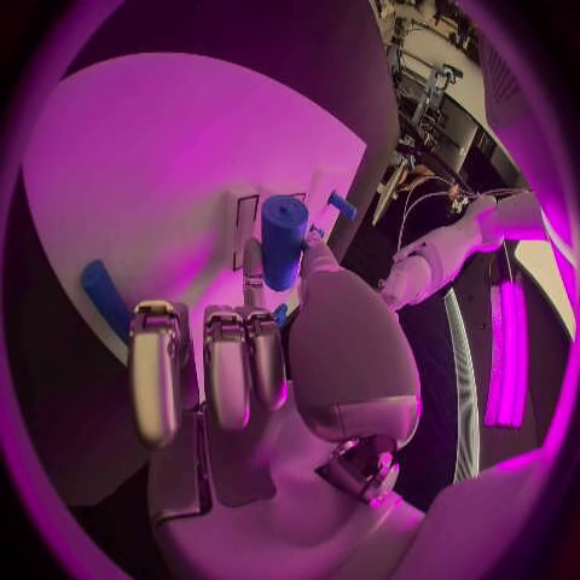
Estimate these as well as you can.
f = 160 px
In terms of distance from the camera, does point <306, 167> exceed point <274, 151>? Yep.
I need to know if point <144, 232> is closer than 40 mm to the camera. Nope.
Work out how far point <367, 158> is from the camera's viewpoint. [millimeters] Leave out the unit. 282
